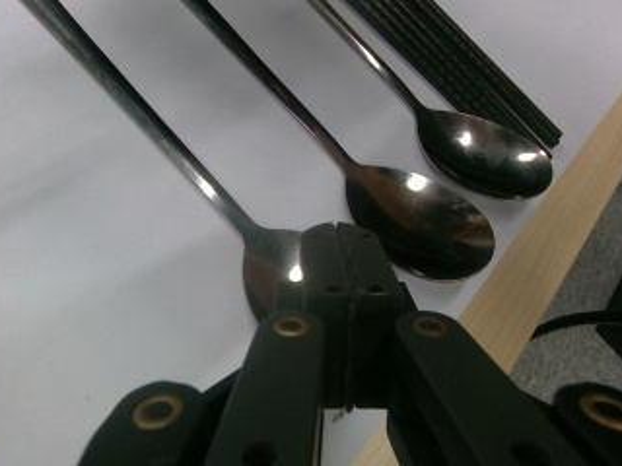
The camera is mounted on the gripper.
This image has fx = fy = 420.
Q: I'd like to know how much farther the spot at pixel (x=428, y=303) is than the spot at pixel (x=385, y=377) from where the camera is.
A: Along the viewing axis, the spot at pixel (x=428, y=303) lies beyond the spot at pixel (x=385, y=377) by 5.9 cm.
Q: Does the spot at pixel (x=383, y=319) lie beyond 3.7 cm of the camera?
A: yes
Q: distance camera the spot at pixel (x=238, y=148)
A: From the viewpoint of this photo, the spot at pixel (x=238, y=148) is 13.6 cm away.
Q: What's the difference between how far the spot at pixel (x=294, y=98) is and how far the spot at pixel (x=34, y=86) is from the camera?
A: Behind the spot at pixel (x=34, y=86), at a greater camera distance, sits the spot at pixel (x=294, y=98), by 3.0 cm.
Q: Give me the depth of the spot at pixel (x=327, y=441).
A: The spot at pixel (x=327, y=441) has a depth from the camera of 11.5 cm.
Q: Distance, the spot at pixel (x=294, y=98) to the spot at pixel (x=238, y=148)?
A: The direct distance between the spot at pixel (x=294, y=98) and the spot at pixel (x=238, y=148) works out to 3.0 cm.
